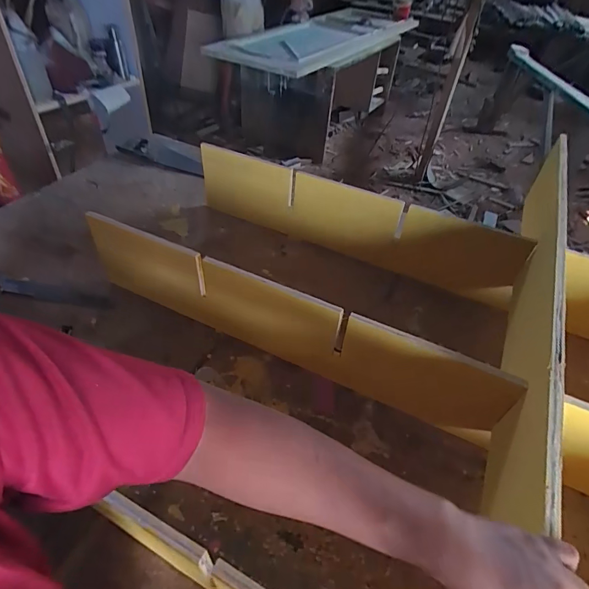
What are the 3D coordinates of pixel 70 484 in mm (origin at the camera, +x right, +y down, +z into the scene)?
(-156, 133, 271)

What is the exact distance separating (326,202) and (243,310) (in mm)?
419

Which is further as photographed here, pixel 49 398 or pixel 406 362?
pixel 406 362

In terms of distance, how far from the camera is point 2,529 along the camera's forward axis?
0.811 feet

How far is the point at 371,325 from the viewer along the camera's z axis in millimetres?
629

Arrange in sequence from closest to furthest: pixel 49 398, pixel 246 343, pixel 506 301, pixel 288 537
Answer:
pixel 49 398 < pixel 288 537 < pixel 246 343 < pixel 506 301

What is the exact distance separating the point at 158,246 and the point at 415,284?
0.60 meters

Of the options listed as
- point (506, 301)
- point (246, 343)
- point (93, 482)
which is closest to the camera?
point (93, 482)

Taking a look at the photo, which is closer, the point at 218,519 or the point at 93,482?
the point at 93,482

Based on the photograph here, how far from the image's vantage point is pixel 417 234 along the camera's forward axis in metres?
0.93

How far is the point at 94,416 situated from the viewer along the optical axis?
10.72 inches

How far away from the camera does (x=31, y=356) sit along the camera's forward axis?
0.25 m

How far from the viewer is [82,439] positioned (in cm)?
26.2

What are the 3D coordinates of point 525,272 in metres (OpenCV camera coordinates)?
(0.524, -0.051, 0.883)

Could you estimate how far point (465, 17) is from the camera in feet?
7.46

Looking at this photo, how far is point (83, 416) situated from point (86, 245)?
86.2 centimetres

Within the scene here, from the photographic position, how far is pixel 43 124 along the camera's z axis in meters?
1.88

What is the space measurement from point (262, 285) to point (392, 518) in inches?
17.30

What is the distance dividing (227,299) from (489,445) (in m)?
0.54

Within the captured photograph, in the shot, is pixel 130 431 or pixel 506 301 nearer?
pixel 130 431

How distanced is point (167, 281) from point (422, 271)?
0.62 metres

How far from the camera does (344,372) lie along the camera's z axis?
739 mm

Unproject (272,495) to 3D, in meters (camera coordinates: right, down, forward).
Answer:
(-0.019, 0.176, 0.340)
